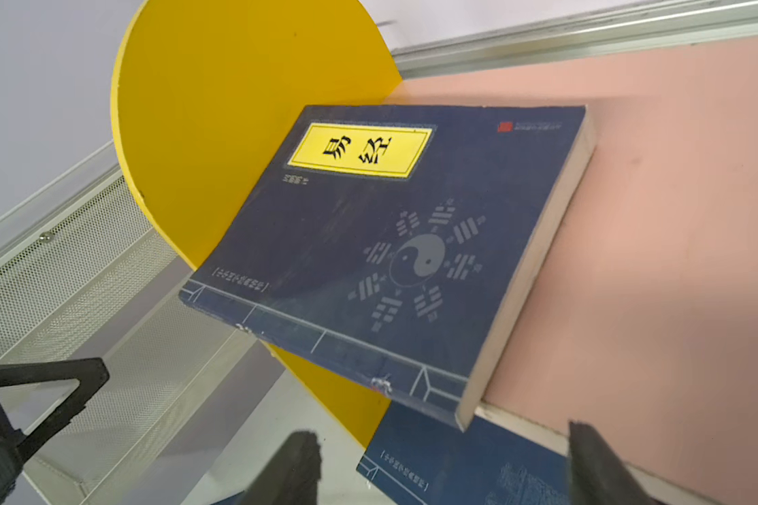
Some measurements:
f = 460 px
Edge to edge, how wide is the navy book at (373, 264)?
0.123 m.
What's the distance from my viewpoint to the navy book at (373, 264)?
0.193 m.
